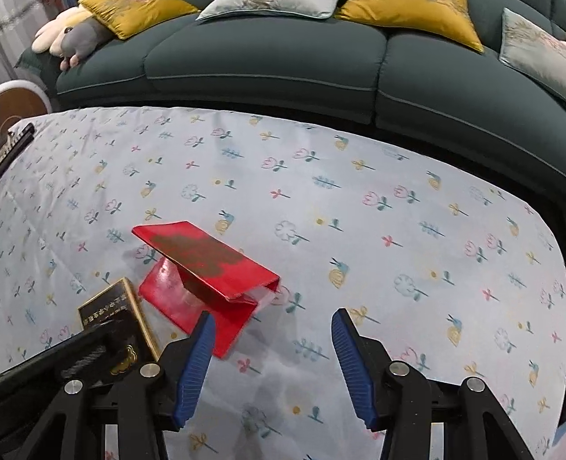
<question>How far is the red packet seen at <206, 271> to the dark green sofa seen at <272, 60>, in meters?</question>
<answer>0.615 m</answer>
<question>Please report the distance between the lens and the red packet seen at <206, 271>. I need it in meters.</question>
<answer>0.150 m</answer>
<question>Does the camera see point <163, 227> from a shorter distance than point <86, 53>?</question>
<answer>Yes</answer>
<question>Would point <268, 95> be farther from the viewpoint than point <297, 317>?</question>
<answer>Yes</answer>
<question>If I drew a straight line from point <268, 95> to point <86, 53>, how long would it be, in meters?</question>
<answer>0.886 m</answer>
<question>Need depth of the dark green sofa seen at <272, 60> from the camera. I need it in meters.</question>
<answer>0.578 m</answer>
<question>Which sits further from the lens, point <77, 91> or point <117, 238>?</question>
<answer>Point <77, 91></answer>
